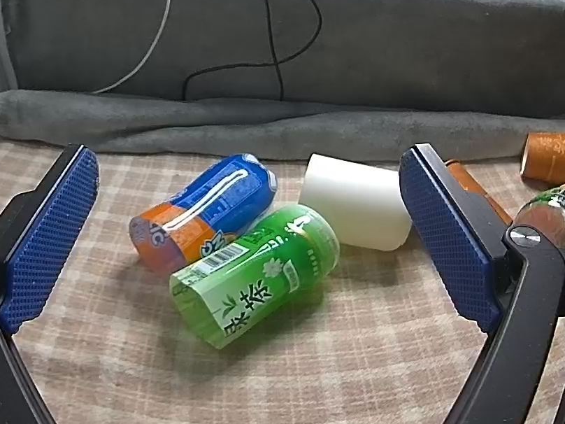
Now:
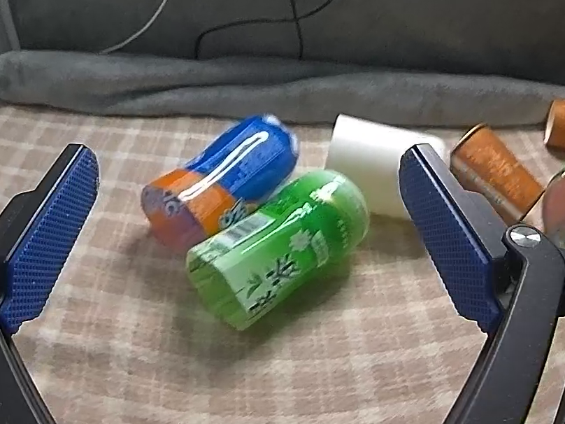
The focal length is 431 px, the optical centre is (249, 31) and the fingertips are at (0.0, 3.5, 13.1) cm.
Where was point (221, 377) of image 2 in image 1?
[201, 390]
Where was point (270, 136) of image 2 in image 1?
[249, 173]
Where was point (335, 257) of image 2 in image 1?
[307, 284]
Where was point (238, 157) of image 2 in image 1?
[218, 192]
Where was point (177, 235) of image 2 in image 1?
[164, 263]
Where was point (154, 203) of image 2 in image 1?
[142, 234]
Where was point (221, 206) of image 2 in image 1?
[201, 236]
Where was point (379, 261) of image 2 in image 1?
[351, 288]
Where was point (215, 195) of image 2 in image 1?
[196, 227]
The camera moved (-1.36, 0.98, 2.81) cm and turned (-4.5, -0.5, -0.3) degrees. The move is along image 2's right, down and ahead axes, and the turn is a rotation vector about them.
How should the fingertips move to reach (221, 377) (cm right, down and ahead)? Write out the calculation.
In image 1: (201, 390)
Lens distortion: too large to triangulate
Depth by eye ≈ 18.5 cm
Right of the camera ≈ -1.6 cm
Down from the camera ≈ 19.5 cm
Offset = (right, down, depth) − fingertips = (-1.6, 19.5, 18.5) − (0.0, 3.5, 13.1) = (-1.6, 16.0, 5.4) cm
Would the fingertips close on that exact spot? no
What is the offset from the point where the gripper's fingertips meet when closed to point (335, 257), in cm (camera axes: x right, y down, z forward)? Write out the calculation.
In image 1: (307, 284)
Lens distortion: too large to triangulate
Depth by eye ≈ 24.3 cm
Right of the camera ≈ 5.5 cm
Down from the camera ≈ 14.3 cm
Offset = (right, down, depth) − fingertips = (5.5, 14.3, 24.3) − (0.0, 3.5, 13.1) = (5.5, 10.8, 11.2) cm
Would the fingertips close on that exact spot? no
